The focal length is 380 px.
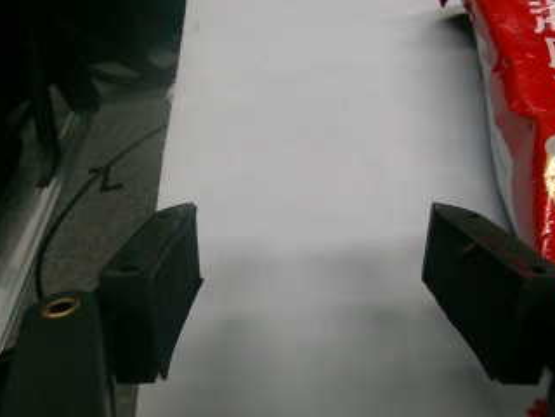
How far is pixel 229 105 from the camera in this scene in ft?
0.614

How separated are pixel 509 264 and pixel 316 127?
11.6cm

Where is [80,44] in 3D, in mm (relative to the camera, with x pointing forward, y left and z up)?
(1172, 618, 515)

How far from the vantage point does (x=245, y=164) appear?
0.162 meters

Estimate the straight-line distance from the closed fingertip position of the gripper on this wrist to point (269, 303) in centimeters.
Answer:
2.9

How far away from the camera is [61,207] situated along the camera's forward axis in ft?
3.317

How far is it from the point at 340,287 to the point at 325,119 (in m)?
0.083

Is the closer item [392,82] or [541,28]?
[541,28]

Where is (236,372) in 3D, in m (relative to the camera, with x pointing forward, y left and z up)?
(0.113, 0.012, -0.049)

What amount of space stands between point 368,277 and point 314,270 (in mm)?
18

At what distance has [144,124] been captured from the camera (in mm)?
1178

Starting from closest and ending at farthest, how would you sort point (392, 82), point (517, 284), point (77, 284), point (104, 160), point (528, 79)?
point (517, 284)
point (528, 79)
point (392, 82)
point (77, 284)
point (104, 160)

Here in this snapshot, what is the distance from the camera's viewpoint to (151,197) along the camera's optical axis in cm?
98.7

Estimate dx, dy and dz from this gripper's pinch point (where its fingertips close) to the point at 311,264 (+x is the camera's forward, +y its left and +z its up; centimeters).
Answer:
(1.8, -0.3, -1.2)

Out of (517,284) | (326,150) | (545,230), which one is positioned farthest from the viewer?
(326,150)

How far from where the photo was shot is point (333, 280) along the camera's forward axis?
0.417ft

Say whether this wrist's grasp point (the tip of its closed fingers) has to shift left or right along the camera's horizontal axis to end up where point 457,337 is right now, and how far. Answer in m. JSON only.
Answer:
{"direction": "right", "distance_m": 0.044}

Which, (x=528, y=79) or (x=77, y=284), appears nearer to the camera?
(x=528, y=79)

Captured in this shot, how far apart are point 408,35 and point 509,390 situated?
178mm

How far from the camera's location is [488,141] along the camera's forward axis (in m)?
0.154

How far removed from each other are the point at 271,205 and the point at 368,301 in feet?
0.170

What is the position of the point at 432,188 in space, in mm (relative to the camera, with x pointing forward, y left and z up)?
(144, -59, 8)

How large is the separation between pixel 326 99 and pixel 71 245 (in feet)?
3.046

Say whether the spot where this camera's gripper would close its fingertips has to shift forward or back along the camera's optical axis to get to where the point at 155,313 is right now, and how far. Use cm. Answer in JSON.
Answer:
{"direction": "back", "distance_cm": 4.4}

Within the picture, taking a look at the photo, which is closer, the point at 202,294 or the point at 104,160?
the point at 202,294

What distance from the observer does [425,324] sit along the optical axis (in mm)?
115

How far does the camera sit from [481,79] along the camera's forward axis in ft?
0.580
